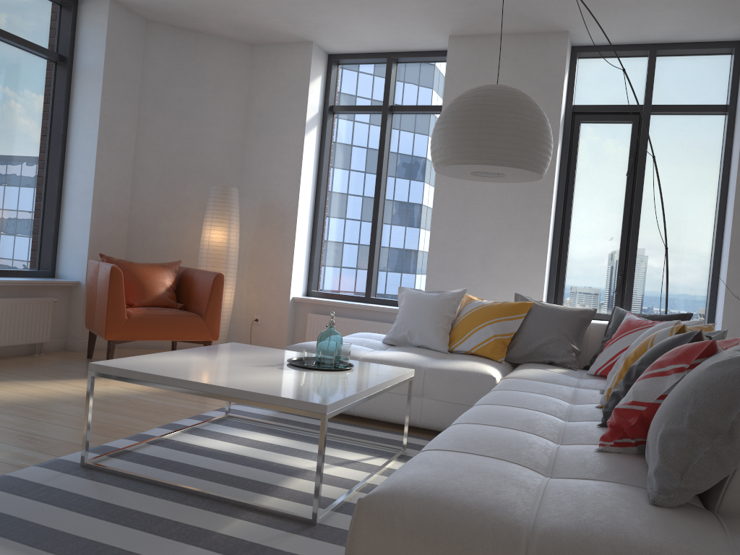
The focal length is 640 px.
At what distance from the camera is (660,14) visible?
4.73 metres

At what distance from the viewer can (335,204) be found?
6.39 meters

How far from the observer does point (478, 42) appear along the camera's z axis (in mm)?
5447

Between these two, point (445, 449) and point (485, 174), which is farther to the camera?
point (485, 174)

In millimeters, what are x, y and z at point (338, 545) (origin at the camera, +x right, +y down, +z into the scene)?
(-105, 896, 2144)

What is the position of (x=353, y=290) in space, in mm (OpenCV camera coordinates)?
(-167, 125, 6313)

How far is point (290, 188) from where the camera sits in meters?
6.05

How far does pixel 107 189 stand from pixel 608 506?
5124 millimetres

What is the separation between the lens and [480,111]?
9.62 feet

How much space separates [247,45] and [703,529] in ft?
19.2

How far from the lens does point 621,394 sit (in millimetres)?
2391

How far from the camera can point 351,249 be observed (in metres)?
6.33

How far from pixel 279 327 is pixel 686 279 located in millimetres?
3587

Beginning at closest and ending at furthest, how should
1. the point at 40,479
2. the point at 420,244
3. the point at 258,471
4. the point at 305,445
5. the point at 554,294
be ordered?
the point at 40,479 → the point at 258,471 → the point at 305,445 → the point at 554,294 → the point at 420,244

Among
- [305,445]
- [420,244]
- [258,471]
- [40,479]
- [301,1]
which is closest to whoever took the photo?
[40,479]

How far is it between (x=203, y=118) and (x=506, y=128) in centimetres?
395

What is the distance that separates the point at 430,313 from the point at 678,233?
244 cm

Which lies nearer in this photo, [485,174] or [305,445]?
[305,445]

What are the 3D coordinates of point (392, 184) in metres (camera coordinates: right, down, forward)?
(0.21, -0.90, 6.19)

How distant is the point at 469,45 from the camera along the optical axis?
5475 millimetres

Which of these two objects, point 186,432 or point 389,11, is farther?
point 389,11

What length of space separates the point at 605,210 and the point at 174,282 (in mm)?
3691

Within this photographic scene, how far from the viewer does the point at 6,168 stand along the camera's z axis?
5.15 metres
